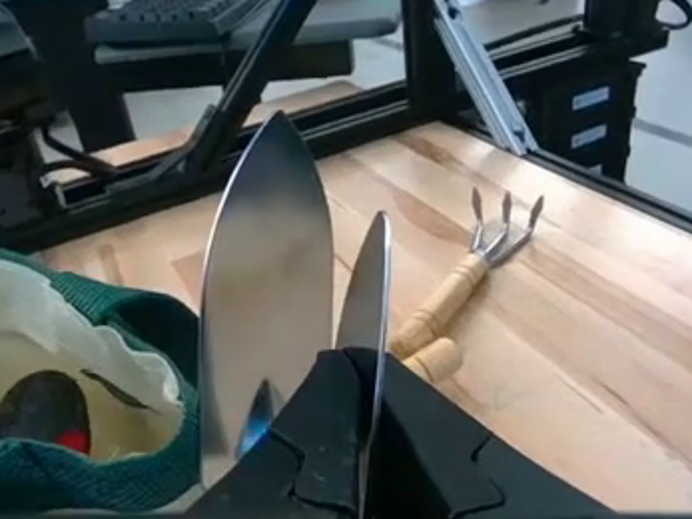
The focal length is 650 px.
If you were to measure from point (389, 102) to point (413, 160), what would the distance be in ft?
0.351

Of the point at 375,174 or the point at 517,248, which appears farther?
the point at 375,174

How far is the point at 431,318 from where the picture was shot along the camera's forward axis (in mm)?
326

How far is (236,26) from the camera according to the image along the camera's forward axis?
697mm

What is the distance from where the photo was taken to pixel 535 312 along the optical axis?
34.5cm

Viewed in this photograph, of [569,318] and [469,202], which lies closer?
[569,318]

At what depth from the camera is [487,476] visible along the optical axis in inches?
2.60

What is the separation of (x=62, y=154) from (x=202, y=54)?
23.5 centimetres

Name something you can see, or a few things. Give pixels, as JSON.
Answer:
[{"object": "silver trowel", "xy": [268, 282]}]

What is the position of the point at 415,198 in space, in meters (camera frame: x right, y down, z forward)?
(0.049, -0.043, 0.466)

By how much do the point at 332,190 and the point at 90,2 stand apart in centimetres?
41.7

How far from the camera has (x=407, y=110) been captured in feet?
1.887

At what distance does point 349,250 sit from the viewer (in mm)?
416

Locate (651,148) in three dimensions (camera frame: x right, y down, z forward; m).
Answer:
(1.052, -0.383, 2.312)

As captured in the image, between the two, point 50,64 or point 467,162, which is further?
point 50,64

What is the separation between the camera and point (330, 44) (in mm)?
708

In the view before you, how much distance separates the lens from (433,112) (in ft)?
1.906

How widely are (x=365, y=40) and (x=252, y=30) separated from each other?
12.4 cm
